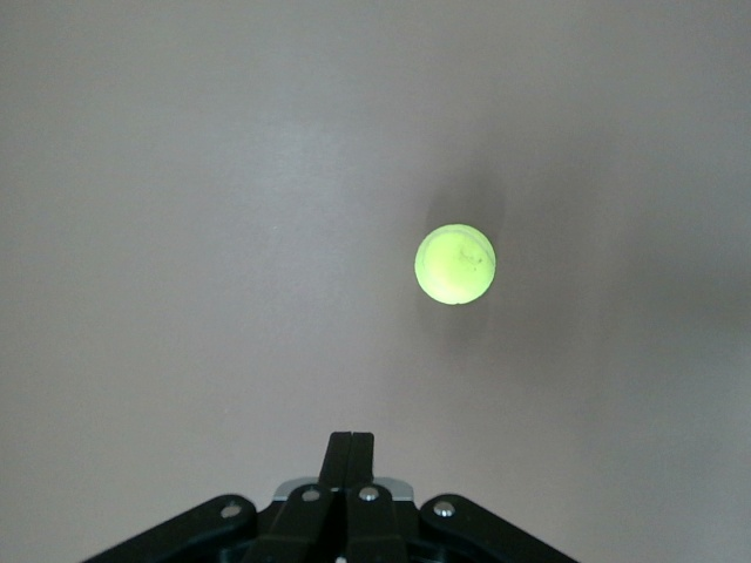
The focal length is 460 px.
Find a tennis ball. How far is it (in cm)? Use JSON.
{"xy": [454, 260], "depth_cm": 35.4}
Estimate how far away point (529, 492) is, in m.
0.442
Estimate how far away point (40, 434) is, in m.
0.437
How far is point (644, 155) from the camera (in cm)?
38.6
